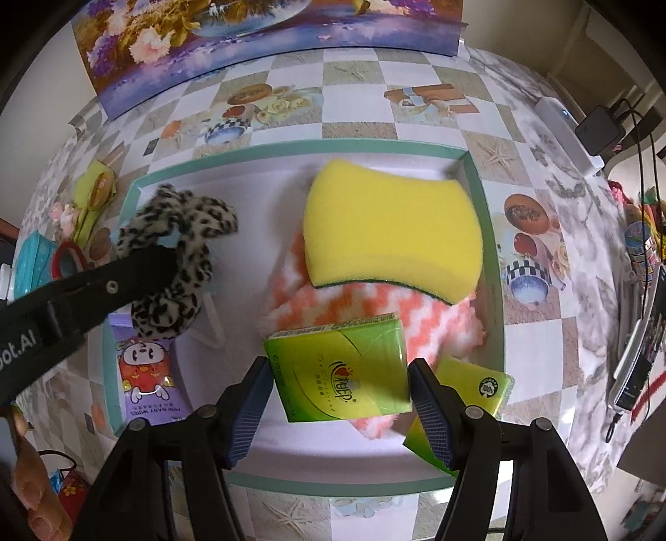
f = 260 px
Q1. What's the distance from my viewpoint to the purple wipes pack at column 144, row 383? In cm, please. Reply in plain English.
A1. Around 12.7 centimetres.

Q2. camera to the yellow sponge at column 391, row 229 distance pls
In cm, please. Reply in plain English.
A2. 12.1 centimetres, roughly.

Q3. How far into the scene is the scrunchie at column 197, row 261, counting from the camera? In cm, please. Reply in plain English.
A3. I'd estimate 9.9 centimetres.

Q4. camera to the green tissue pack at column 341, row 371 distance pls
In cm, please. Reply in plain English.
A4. Roughly 10.6 centimetres.

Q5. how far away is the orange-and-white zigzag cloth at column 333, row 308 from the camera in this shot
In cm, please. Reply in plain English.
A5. I'd say 14.0 centimetres.

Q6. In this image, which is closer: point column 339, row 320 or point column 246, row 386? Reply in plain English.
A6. Point column 246, row 386.

